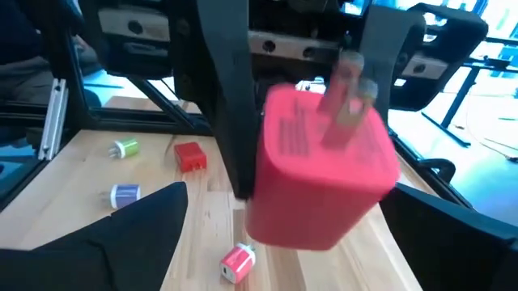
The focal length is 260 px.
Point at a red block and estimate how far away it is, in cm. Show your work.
Pixel: (191, 158)
Edge pixels: (177, 159), (204, 154)
Span in pixels = √((204 - 177)² + (159 - 154)²) = 27 px
Physical span ≈ 4.8 cm
Depth = focal length × physical span / span in pixels = 260 × 4.8 / 27 = 46.2 cm
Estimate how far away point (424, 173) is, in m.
0.562
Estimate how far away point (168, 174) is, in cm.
46.7
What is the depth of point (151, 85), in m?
0.523
